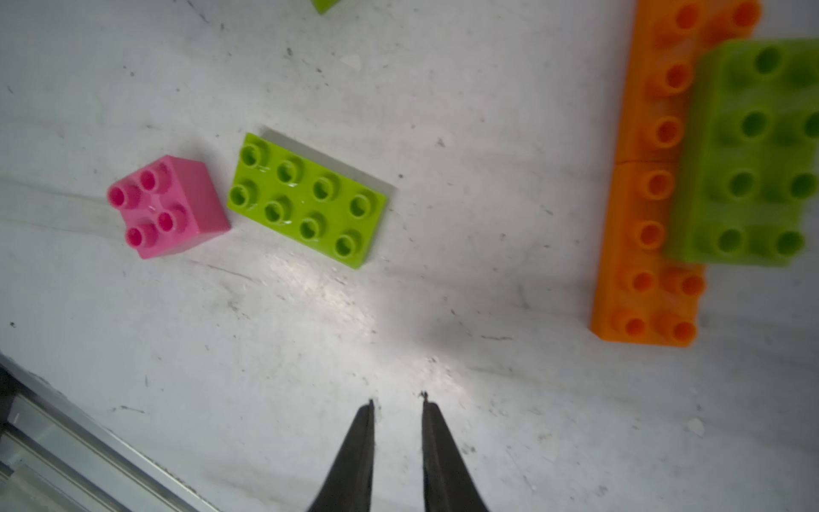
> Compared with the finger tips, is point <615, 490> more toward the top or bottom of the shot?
bottom
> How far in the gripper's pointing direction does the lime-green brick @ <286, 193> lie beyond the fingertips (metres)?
0.06 m
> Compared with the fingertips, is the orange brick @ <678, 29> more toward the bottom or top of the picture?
top
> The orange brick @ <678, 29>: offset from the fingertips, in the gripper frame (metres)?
0.09 m right, 0.11 m up, 0.05 m forward
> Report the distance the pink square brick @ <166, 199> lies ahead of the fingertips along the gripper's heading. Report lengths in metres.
0.05 m
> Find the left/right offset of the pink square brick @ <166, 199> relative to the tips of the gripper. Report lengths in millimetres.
97 mm left
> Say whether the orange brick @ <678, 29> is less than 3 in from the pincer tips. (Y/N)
N
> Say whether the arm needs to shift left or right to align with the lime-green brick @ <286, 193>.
left
